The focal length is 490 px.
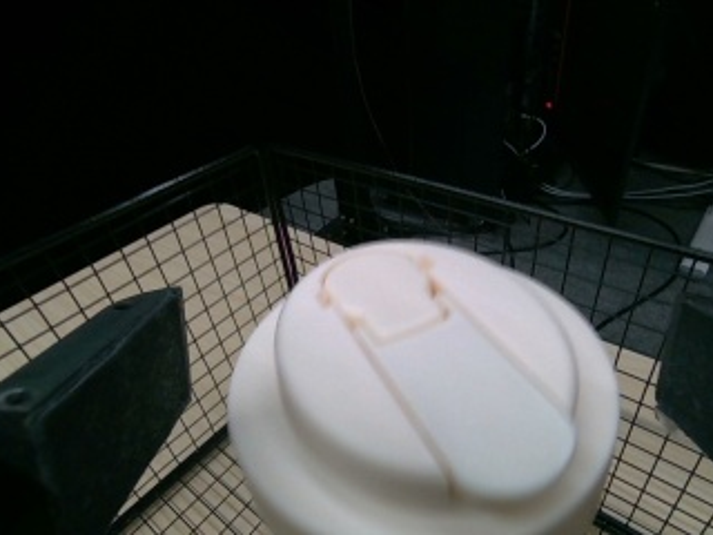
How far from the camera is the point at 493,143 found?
4.905 ft

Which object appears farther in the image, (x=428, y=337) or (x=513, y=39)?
(x=513, y=39)

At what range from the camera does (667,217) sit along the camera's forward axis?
1661 mm

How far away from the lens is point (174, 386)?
86 mm

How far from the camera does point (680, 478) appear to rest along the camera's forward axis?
25.6 cm

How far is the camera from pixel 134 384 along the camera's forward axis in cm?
7.4

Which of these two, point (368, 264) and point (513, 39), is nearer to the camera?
point (368, 264)

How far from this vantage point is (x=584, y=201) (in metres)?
1.794

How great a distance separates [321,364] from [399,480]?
0.087ft

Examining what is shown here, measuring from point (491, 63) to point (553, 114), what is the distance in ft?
1.749

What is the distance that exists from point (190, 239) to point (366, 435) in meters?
0.473

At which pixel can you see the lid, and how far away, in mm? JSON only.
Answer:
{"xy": [426, 377], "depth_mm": 89}

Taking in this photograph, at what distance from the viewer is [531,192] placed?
1.800 metres

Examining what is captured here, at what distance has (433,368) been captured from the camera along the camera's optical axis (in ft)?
0.297

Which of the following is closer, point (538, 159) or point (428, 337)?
point (428, 337)

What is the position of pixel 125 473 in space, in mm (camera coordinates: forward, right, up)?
(72, -34, -30)

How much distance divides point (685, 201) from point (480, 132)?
0.877 meters

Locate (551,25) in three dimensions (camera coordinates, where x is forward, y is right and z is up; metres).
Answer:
(1.610, 0.663, 0.821)
